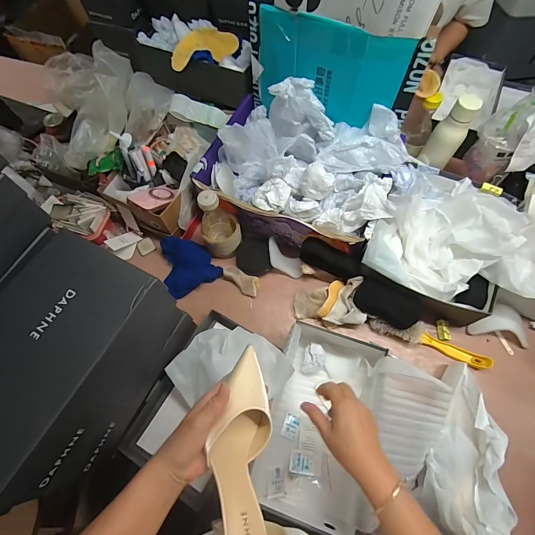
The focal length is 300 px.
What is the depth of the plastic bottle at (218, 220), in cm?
66.4
